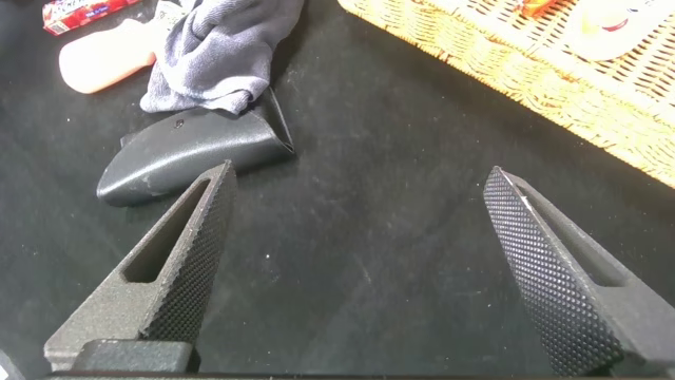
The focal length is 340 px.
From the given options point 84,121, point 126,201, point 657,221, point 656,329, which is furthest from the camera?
point 84,121

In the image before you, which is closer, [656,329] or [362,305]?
[656,329]

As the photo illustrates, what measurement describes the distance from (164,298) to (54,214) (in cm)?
36.8

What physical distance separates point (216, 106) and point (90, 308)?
0.24 meters

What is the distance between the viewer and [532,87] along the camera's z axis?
0.811ft

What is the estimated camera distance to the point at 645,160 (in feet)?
0.78

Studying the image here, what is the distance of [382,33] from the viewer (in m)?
0.31

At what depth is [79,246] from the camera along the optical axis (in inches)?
13.17

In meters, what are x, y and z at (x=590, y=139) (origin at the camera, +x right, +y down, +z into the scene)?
(0.193, -0.041, 0.256)

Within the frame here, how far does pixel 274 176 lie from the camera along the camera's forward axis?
1.007 feet

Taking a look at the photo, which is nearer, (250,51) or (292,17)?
(250,51)

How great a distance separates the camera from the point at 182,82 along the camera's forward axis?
283 millimetres

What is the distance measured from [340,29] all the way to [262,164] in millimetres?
147

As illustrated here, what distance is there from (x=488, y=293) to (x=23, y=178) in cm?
47.0

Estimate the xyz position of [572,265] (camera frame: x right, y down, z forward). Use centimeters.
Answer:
(5.4, 1.6, 7.7)

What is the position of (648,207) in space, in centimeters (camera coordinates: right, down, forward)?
(22.5, 1.0, 24.4)

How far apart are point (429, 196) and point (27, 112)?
441 millimetres

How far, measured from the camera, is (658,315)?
0.07 m

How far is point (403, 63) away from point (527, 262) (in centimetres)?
24.6

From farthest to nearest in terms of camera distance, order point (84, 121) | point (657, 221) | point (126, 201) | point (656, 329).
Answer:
point (84, 121) → point (126, 201) → point (657, 221) → point (656, 329)

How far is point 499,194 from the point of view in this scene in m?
0.11

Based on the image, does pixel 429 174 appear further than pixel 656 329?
Yes

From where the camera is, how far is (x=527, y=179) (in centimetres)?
26.4
